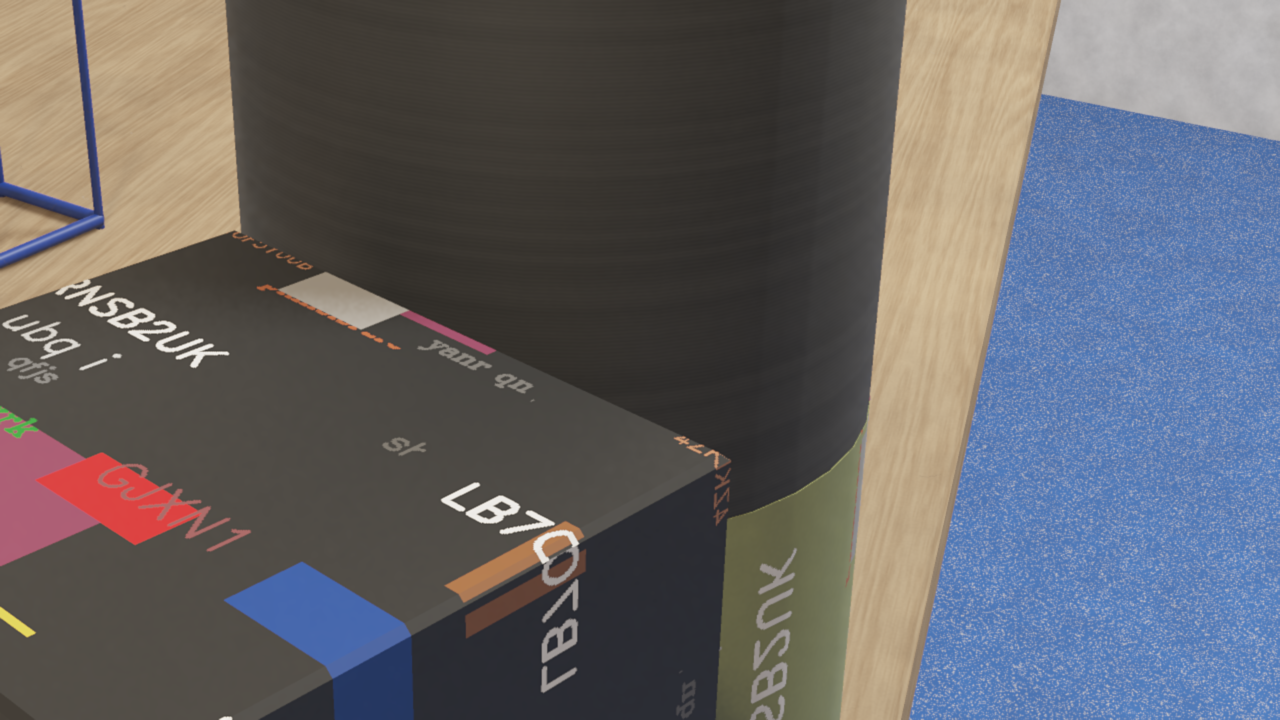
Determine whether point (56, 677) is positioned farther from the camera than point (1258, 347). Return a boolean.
false
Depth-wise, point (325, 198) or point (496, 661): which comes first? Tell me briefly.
Point (496, 661) is the nearer one.
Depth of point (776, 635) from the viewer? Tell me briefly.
About 26.2 cm.
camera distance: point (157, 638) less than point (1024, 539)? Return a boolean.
true
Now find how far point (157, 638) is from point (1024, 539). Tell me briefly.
I'd say 199.5 cm.
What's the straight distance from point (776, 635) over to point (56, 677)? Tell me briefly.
That's roughly 13.1 cm.
